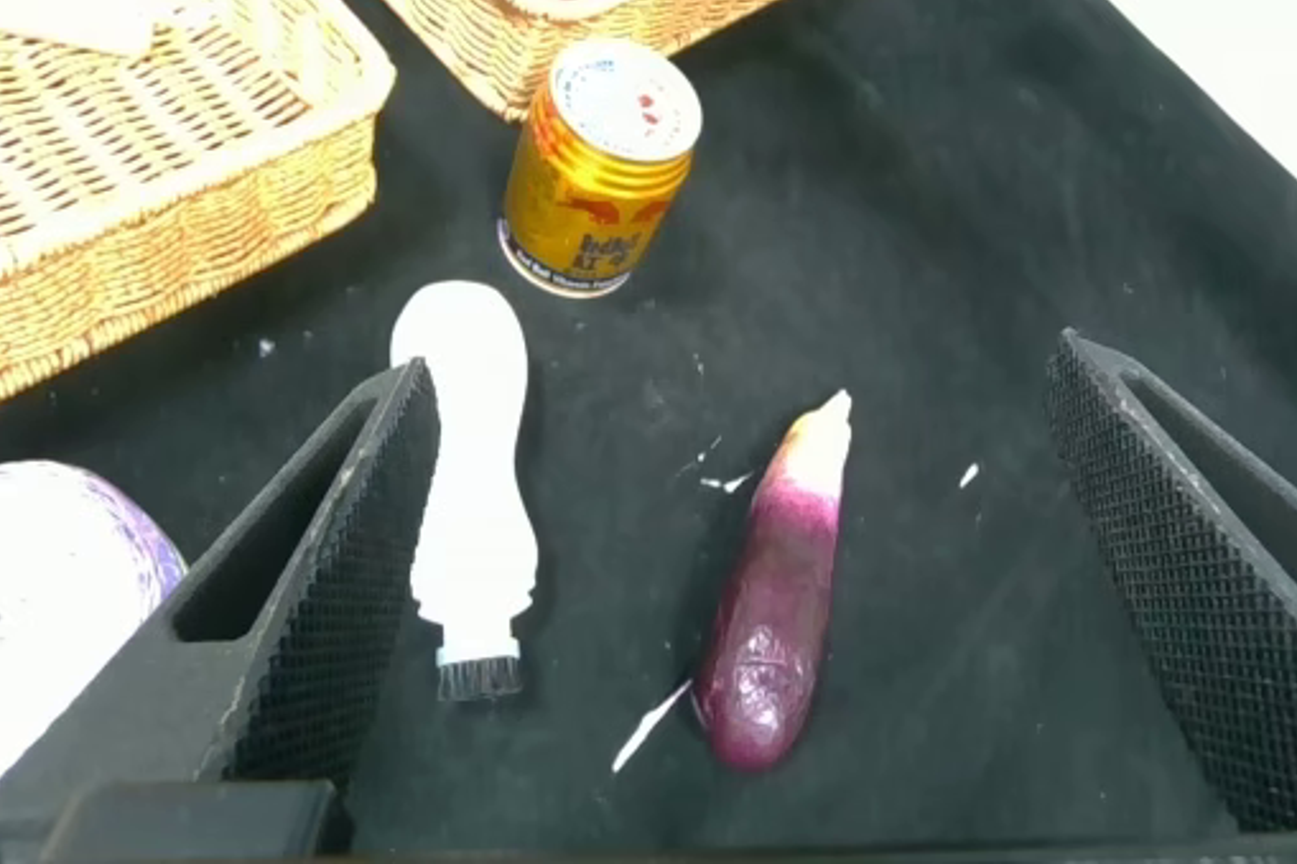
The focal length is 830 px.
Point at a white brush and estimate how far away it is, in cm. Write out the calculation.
Pixel: (467, 498)
Edges: (452, 280), (490, 696)
Apparent size = √((490 − 452)² + (696 − 280)²) = 418 px
Physical size ≈ 14.9 cm
Distance from the camera = focal length × physical size / apparent size = 830 × 14.9 / 418 = 29.6 cm
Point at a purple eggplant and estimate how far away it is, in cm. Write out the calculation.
Pixel: (783, 582)
Edges: (736, 563), (832, 591)
Apparent size = √((832 − 736)² + (591 − 563)²) = 100 px
Physical size ≈ 3.6 cm
Distance from the camera = focal length × physical size / apparent size = 830 × 3.6 / 100 = 29.9 cm
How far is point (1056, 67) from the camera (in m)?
0.594
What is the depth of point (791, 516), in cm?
30.9
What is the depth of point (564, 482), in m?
0.317
